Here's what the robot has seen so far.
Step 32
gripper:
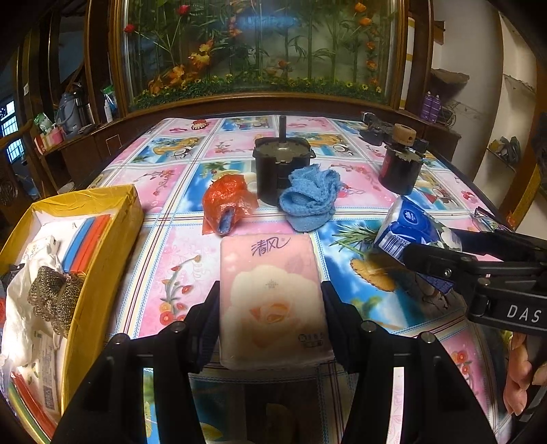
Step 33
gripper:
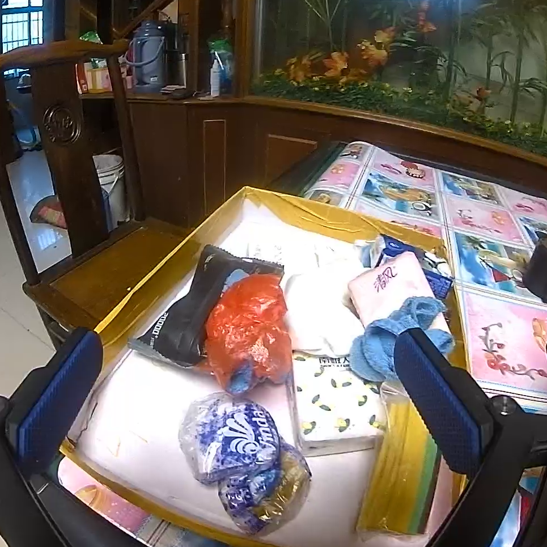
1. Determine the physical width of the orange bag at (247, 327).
1.8 inches or so.
